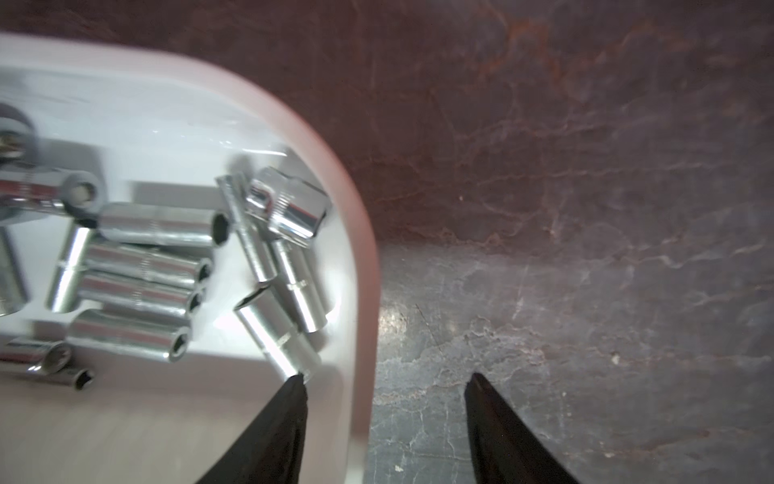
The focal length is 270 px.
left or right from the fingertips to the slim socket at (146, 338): left
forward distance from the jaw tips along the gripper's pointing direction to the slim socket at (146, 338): 3.5 cm
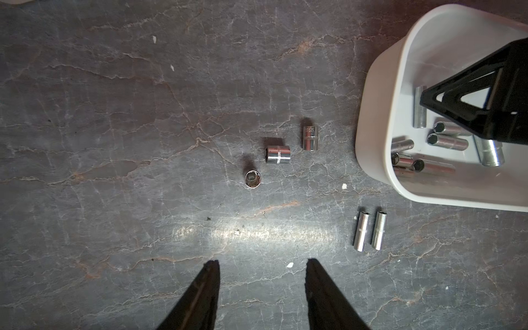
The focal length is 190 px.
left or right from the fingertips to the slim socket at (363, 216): right
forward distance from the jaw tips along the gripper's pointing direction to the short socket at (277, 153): 12.1 cm
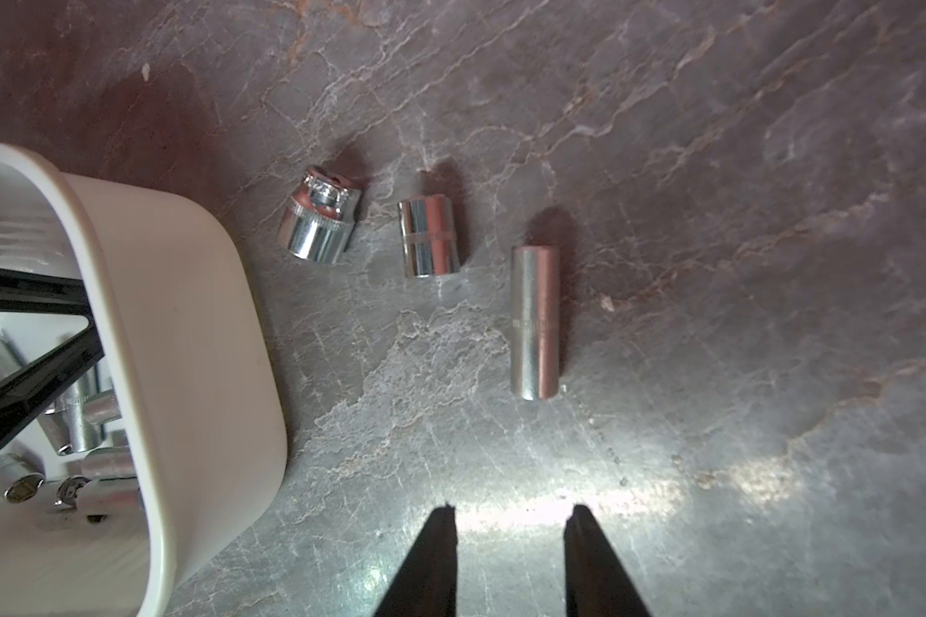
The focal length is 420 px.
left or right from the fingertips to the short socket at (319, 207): left
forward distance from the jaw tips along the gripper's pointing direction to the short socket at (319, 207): 8.6 cm
